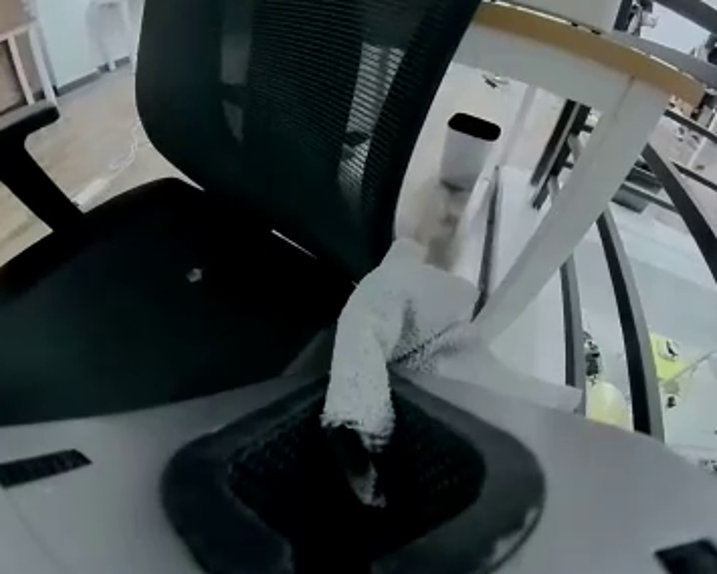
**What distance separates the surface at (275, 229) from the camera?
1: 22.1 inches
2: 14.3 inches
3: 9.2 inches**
2: 14.3 inches

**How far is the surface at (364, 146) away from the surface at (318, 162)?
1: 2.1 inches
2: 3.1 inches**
1: 2.1 inches

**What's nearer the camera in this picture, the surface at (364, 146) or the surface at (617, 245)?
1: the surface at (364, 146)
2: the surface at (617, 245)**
1: the surface at (364, 146)

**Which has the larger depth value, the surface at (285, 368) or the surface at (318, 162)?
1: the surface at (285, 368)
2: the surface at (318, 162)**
1: the surface at (285, 368)

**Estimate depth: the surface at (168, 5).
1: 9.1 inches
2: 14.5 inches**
1: 9.1 inches

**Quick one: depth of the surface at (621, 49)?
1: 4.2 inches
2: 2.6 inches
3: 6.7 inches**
3: 6.7 inches

